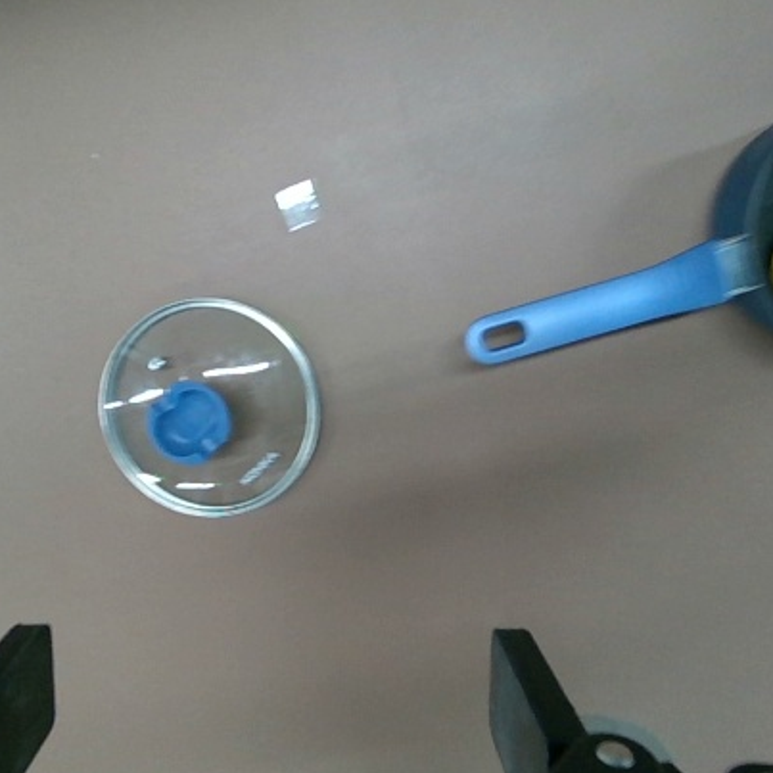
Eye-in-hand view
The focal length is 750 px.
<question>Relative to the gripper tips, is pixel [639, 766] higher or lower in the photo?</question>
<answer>In the photo, pixel [639, 766] appears lower than the gripper tips.</answer>
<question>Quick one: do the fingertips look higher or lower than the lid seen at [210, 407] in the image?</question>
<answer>In the image, the fingertips appear lower than the lid seen at [210, 407].</answer>
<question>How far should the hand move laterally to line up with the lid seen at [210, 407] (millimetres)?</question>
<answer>It's 71 millimetres left.</answer>
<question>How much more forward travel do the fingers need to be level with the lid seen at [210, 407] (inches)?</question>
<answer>The lid seen at [210, 407]: 14.5 inches.</answer>
